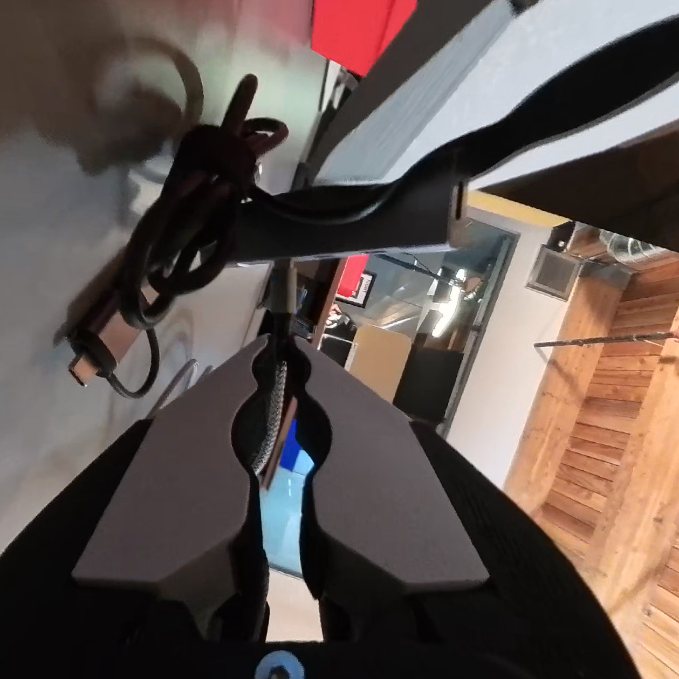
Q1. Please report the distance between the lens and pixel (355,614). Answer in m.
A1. Approximately 0.071 m.

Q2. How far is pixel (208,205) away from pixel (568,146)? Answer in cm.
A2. It comes to 8.8 cm.

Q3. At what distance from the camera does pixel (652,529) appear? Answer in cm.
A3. Depth: 293.8 cm.

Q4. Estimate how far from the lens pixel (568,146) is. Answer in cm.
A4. Somewhere near 11.1 cm.

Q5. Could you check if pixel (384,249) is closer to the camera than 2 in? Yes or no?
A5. No.

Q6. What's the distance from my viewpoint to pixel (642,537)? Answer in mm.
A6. I'd estimate 2930 mm.

